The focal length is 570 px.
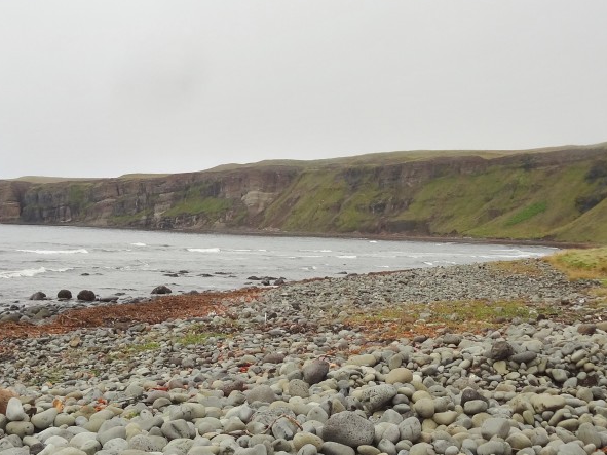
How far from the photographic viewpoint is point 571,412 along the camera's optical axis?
7475 millimetres

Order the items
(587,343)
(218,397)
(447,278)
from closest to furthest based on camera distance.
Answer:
(218,397) → (587,343) → (447,278)

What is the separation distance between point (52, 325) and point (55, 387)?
12.5 metres

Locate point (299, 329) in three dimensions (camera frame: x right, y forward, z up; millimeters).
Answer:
(-127, 17272, -3126)

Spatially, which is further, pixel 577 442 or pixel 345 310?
pixel 345 310

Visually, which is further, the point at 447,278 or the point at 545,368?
the point at 447,278

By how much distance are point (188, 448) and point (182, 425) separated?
1.88 feet

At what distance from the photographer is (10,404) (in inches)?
301

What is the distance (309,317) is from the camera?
20226 mm

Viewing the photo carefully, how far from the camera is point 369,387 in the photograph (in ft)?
26.4

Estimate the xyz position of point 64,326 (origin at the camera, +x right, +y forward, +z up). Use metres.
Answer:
(-9.49, 22.33, -3.93)

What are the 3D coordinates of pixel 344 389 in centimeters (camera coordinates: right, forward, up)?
(62, 846, -244)

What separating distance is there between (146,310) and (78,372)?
12.5 meters

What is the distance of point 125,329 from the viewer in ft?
67.2

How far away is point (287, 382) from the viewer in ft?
29.1

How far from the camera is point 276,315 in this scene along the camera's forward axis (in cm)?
2100

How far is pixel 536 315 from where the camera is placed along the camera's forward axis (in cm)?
1667

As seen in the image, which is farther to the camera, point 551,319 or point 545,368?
point 551,319

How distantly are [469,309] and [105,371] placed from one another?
452 inches

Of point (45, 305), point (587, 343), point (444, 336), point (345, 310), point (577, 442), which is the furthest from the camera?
point (45, 305)

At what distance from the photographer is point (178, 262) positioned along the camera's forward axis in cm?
6262

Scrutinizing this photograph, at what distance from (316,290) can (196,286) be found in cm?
1223

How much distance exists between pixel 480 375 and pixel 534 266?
108 ft
